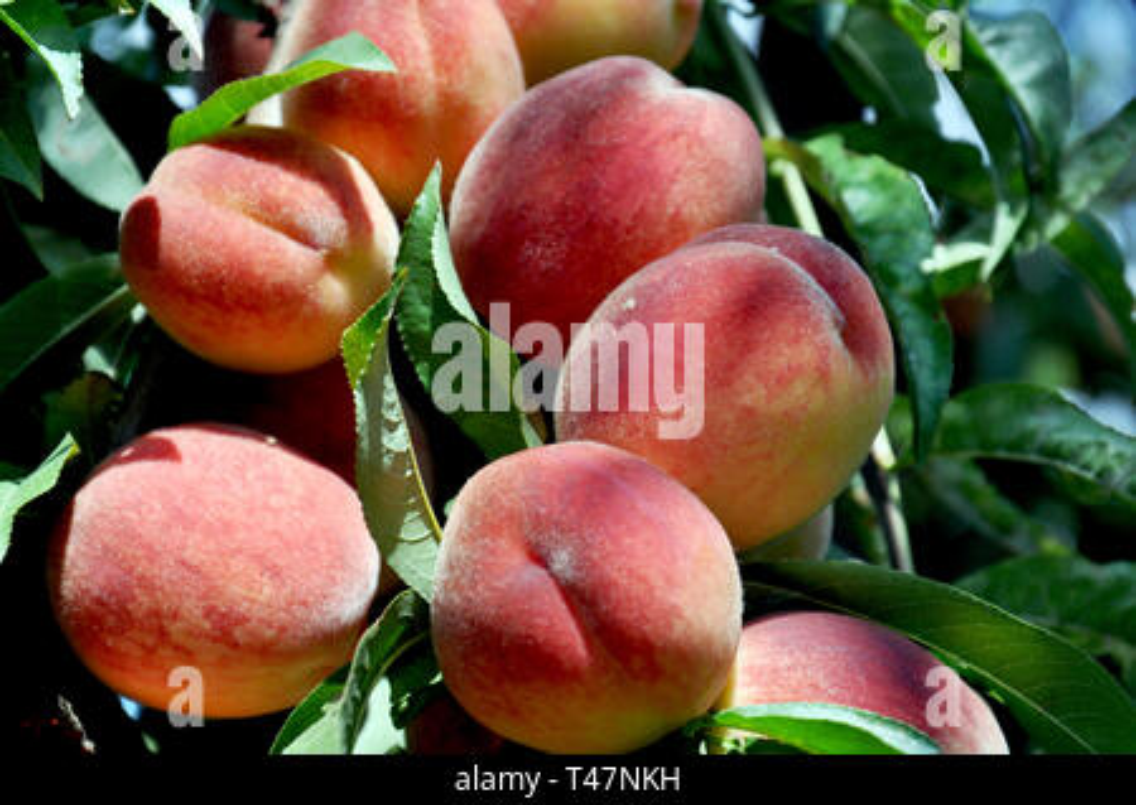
the peach at (740, 374) range from camera (inches): 18
gripper opening for the peach at (740, 374) (inches): 3
